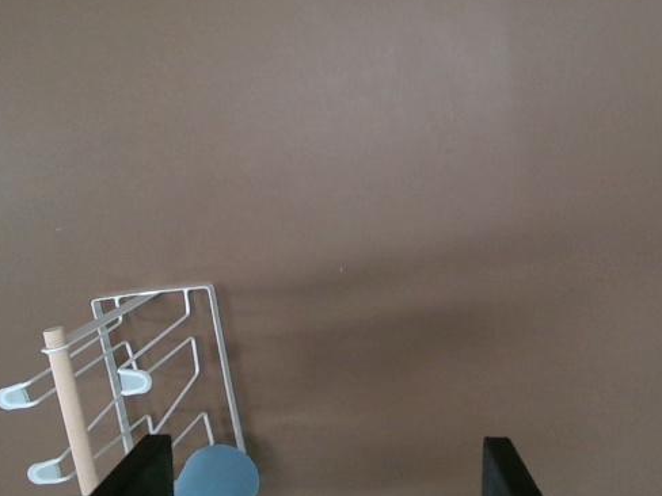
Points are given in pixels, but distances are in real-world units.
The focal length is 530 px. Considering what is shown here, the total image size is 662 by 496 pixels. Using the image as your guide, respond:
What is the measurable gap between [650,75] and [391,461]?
0.47 m

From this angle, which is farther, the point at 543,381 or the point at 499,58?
the point at 543,381

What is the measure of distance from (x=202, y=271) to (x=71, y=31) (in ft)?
0.88

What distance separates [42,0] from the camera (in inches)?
20.78

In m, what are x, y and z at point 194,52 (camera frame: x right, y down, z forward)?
(-0.132, -0.191, 0.519)

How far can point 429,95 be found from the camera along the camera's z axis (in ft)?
1.64

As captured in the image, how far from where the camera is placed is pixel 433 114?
50.2 cm

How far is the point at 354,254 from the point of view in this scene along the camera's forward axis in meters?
0.54

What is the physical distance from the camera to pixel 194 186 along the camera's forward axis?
0.55 meters

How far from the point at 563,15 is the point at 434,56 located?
0.404 ft

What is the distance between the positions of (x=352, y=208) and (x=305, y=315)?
4.86 inches

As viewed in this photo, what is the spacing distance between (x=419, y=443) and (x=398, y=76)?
1.267 ft

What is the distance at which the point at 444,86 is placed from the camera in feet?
1.63

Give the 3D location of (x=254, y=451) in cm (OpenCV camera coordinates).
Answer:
(-8.5, 22.9, 59.5)

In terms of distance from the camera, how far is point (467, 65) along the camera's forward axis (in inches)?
19.27

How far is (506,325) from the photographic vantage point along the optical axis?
1.746ft

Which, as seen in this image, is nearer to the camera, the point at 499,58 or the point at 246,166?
the point at 499,58

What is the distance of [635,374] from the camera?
525mm

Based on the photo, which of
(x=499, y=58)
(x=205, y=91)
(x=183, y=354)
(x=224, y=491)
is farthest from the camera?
(x=183, y=354)

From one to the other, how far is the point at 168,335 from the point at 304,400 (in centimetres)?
16.3

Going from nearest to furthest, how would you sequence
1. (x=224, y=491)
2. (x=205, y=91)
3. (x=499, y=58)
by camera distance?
(x=224, y=491) < (x=499, y=58) < (x=205, y=91)

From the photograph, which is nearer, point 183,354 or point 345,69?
point 345,69

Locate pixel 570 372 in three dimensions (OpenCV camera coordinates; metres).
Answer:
(0.250, 0.130, 0.533)
